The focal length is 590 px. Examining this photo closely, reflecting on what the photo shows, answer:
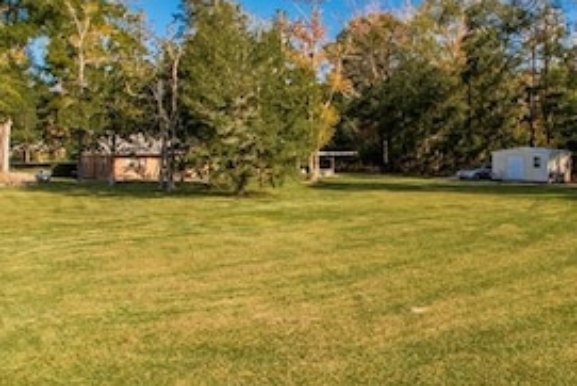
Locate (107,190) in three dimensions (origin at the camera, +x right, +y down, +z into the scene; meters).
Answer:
(-6.93, -0.10, 23.14)

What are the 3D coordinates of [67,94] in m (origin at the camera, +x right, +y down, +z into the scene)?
(-11.89, -5.32, 32.38)

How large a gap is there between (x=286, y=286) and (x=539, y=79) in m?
31.2

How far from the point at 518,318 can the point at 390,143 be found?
115ft

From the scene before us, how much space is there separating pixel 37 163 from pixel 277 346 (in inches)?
1899

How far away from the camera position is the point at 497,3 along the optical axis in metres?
33.5

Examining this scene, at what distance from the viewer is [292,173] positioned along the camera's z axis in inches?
769

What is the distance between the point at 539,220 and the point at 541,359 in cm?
890

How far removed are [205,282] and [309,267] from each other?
154cm

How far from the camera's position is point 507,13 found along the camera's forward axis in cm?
3312

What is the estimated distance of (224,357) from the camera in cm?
476

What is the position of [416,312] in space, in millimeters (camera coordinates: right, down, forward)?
(1278, 1178, 5888)

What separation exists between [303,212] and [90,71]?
20.7 meters

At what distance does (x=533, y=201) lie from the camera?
57.6 feet

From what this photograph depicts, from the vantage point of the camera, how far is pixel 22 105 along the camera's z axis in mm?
28394

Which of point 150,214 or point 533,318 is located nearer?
point 533,318

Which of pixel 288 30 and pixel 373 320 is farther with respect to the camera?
pixel 288 30

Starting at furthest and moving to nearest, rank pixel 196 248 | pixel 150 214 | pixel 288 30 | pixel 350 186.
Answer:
pixel 288 30 → pixel 350 186 → pixel 150 214 → pixel 196 248

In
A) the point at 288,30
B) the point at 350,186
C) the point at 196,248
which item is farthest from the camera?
the point at 288,30

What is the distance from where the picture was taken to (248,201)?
59.9ft

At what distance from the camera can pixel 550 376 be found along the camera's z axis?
4.22m

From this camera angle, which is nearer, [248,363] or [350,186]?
[248,363]

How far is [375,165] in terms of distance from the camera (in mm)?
41663
